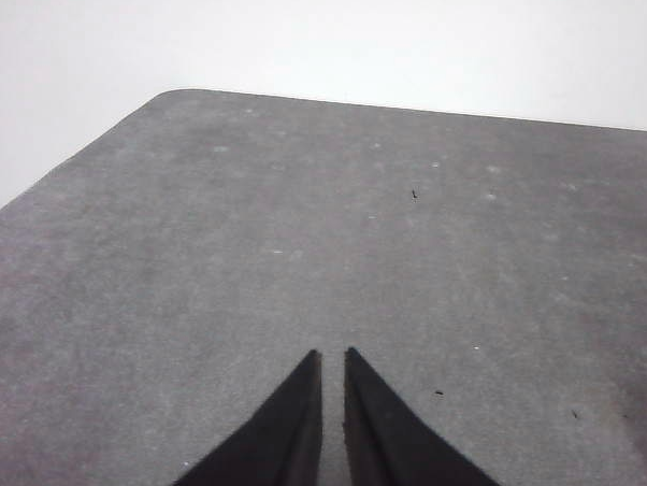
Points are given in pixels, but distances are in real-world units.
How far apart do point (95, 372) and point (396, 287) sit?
0.647ft

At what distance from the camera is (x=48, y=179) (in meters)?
0.457

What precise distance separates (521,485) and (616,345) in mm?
136

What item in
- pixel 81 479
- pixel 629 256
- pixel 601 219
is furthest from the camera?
pixel 601 219

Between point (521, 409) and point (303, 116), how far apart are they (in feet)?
1.611

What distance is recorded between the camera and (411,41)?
2.192ft

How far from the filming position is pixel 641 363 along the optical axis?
0.296 m

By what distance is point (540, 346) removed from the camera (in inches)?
12.01

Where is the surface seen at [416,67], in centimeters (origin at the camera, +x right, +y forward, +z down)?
(13.0, 68.6, -24.7)

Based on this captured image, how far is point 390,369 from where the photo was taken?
28.2 cm

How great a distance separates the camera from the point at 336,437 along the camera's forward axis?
0.242 meters

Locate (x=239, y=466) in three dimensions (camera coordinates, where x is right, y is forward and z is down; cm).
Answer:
(-1.3, 7.4, 3.4)

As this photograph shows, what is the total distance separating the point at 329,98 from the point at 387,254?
40.4 cm

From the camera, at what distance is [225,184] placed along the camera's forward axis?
18.53 inches

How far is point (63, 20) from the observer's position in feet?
2.221

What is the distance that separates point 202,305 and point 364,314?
106mm

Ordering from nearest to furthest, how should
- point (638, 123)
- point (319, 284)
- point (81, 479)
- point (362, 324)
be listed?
point (81, 479) → point (362, 324) → point (319, 284) → point (638, 123)

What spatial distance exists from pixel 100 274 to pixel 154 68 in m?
0.465

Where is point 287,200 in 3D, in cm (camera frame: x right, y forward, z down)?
(-3.3, 45.0, -3.9)

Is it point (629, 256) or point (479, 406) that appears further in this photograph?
point (629, 256)

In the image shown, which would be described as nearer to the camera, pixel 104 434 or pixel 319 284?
pixel 104 434

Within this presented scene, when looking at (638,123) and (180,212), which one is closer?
(180,212)

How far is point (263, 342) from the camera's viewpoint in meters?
0.295
